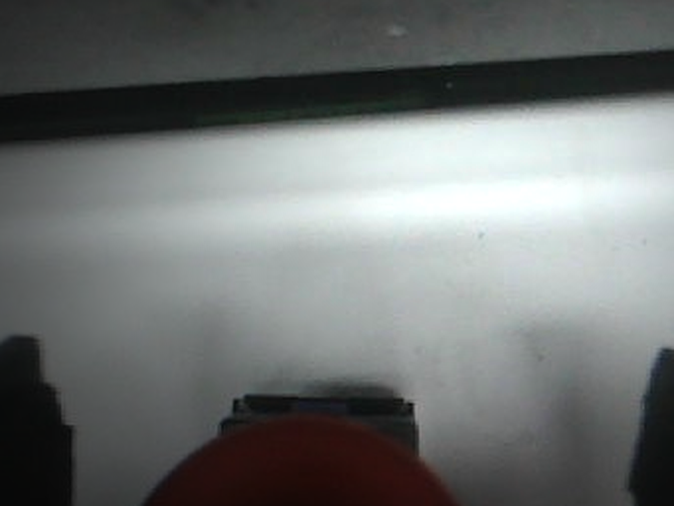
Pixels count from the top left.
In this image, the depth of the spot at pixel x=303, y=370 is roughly 17.4 centimeters.
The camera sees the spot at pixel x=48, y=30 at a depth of 10.5 centimeters.
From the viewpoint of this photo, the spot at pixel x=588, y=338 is 17.4 centimeters away.
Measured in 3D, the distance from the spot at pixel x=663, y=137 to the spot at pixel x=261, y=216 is 7.6 centimeters.
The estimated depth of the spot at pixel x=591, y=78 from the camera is 17.7 centimeters.
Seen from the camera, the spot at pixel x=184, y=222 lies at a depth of 17.9 centimeters.
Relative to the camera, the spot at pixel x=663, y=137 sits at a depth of 17.9 centimeters.
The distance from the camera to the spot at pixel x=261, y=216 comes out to 17.8 centimeters.
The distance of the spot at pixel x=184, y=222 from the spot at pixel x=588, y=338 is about 7.6 centimeters.
